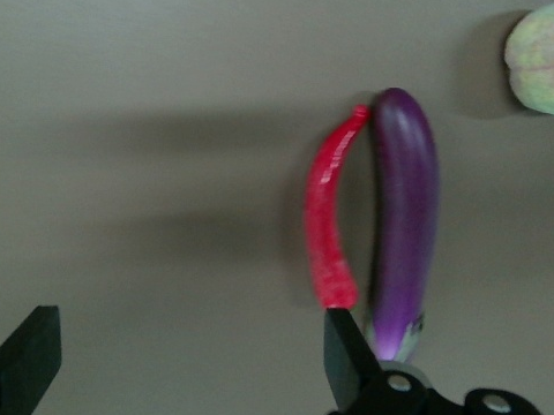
In image terms, the vertical direction the red chili must move to reach the eggplant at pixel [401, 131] is up.
Horizontal centring requires the eggplant to move toward the left.
